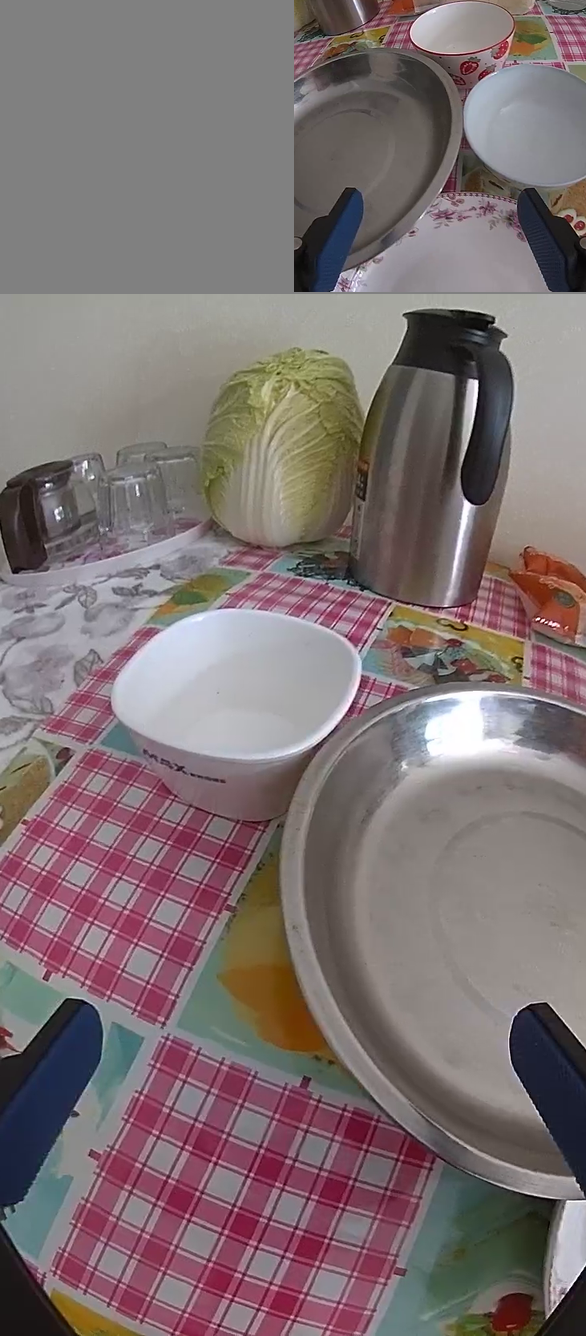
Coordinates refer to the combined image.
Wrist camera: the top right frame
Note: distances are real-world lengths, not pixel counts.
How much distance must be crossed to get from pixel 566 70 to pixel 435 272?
260mm

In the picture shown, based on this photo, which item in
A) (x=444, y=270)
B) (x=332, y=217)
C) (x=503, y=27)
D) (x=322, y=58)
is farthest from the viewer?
(x=322, y=58)

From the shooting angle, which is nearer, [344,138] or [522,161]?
[522,161]

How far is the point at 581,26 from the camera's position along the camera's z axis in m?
0.32

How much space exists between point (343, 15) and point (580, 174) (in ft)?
1.45

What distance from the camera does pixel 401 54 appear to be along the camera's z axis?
0.24 m

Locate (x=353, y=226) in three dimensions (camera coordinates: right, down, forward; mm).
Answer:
(-35, 34, 99)

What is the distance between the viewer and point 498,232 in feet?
0.59

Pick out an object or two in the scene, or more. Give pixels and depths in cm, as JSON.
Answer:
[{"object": "large steel plate", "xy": [341, 146], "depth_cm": 22.8}, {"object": "strawberry bowl", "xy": [461, 40], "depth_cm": 31.4}, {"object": "floral plate", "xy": [451, 290], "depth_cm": 16.6}, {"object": "pale blue bowl", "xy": [537, 124], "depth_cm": 20.9}]

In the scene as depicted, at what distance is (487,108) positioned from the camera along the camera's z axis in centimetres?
21.1

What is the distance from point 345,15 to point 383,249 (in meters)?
0.42

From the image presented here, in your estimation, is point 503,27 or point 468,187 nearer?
point 468,187

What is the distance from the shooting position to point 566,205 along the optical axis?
190mm

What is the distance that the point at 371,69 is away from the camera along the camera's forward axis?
25.9cm

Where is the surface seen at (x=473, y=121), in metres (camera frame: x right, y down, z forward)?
(0.026, -0.019, 0.197)

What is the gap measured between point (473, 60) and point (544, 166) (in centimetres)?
11.4

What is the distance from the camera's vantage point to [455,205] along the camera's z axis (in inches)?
7.28

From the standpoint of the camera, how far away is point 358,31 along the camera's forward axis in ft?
1.36
